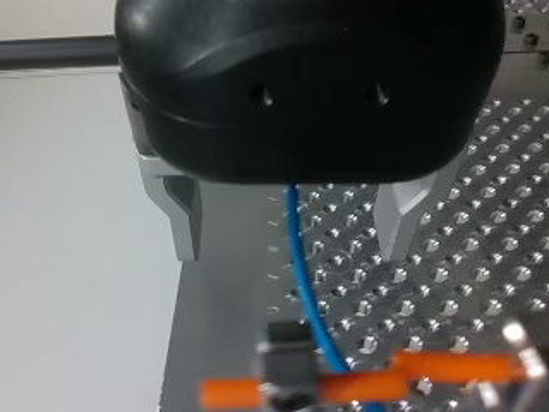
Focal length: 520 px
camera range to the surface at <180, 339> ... 0.25m
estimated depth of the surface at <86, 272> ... 1.00m
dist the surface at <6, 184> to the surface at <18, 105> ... 0.37m
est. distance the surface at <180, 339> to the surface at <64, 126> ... 1.28m
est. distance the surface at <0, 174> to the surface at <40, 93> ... 0.37m
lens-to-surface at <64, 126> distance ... 1.38m
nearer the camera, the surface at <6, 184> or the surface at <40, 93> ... The surface at <6, 184>
